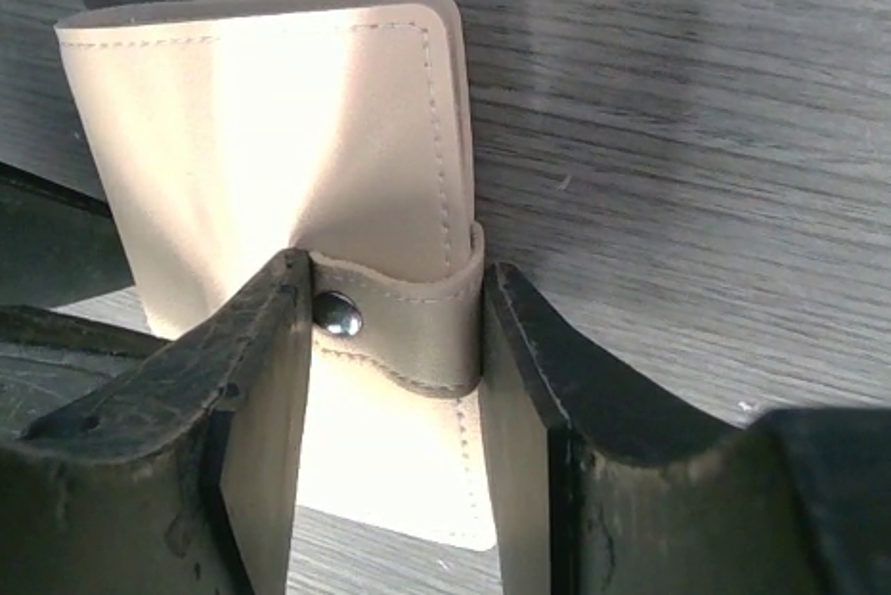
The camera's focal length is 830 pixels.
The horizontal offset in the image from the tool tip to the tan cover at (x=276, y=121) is 2.0 cm left.
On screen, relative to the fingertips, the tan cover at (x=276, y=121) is higher.
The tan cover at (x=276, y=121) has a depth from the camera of 13.6 cm.
